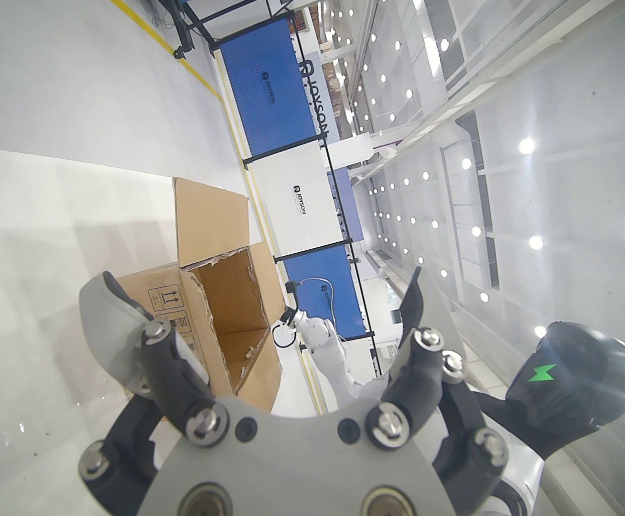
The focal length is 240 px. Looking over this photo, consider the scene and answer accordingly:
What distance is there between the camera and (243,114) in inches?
116.52

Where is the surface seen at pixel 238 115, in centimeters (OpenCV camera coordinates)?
(-93.3, -180.3, 296.8)

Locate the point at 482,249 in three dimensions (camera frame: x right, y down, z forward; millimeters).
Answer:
(3566, -179, 5105)

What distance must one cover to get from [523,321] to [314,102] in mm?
5245

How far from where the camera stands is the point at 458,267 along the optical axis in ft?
19.269

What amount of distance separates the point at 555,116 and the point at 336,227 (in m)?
3.532

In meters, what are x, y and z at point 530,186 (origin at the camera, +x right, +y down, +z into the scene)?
(3.536, -1.156, 3.877)

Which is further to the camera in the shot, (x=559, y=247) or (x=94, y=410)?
(x=559, y=247)

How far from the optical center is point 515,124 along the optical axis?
3.870 m

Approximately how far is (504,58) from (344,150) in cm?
298.5

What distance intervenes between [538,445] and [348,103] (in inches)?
326.63

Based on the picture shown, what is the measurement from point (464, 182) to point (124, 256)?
241.49 inches

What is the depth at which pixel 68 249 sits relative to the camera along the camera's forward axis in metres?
0.304

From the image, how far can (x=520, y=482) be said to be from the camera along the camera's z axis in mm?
378

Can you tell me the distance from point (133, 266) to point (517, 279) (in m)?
5.770

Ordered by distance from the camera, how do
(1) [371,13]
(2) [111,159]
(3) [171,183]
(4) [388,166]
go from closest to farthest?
(3) [171,183] < (2) [111,159] < (1) [371,13] < (4) [388,166]

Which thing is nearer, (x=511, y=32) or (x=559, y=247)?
(x=511, y=32)

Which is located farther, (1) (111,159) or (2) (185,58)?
(2) (185,58)

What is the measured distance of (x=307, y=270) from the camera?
134.09 inches

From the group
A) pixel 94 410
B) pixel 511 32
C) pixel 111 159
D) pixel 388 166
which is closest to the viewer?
pixel 94 410

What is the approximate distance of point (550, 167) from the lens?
3505 millimetres

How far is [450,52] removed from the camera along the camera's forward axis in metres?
4.246

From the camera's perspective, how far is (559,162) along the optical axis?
11.053ft
